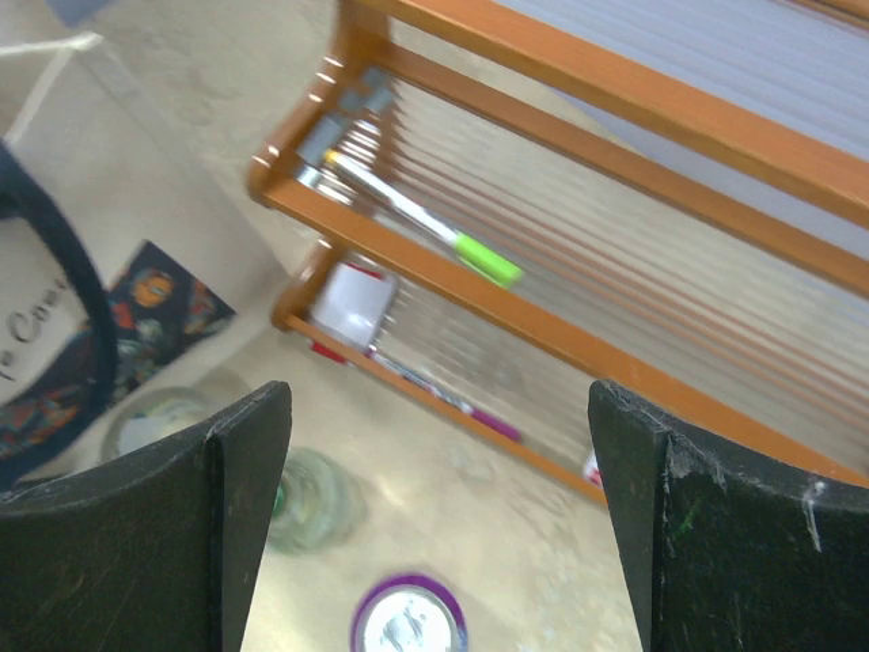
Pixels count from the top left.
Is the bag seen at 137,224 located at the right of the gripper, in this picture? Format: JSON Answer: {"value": false}
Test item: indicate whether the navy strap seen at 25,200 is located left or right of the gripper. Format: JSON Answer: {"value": "left"}
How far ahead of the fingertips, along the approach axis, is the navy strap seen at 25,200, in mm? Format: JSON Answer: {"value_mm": 95}
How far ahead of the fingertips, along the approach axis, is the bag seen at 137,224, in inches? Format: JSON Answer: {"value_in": 6.0}
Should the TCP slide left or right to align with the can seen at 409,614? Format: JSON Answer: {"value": "left"}
